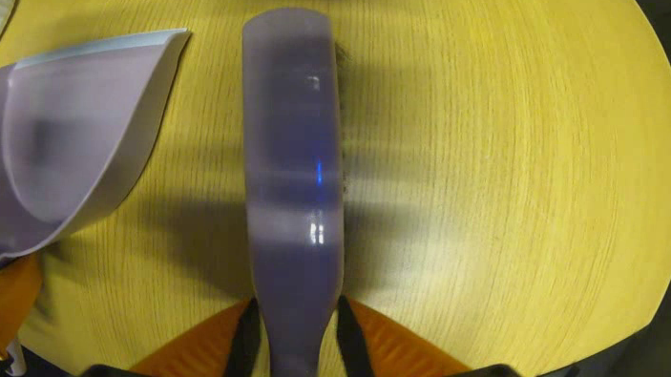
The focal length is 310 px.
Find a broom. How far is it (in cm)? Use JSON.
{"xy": [292, 159], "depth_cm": 10.5}
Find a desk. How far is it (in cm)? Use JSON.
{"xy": [490, 121], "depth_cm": 11.9}
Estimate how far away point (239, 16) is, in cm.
13.3
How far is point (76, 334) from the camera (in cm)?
16.9
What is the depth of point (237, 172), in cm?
13.9
